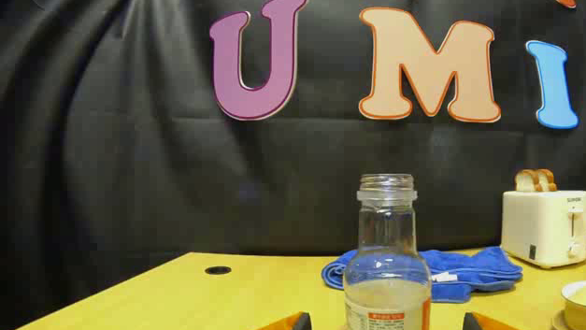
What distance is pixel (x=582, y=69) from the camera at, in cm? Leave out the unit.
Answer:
46.8
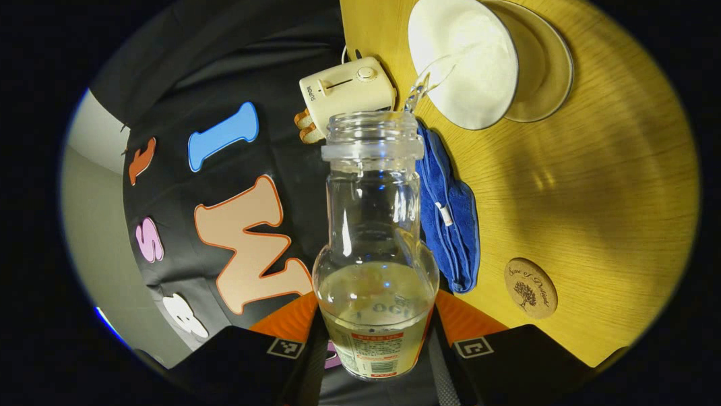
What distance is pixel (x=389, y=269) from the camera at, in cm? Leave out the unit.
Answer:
8.4
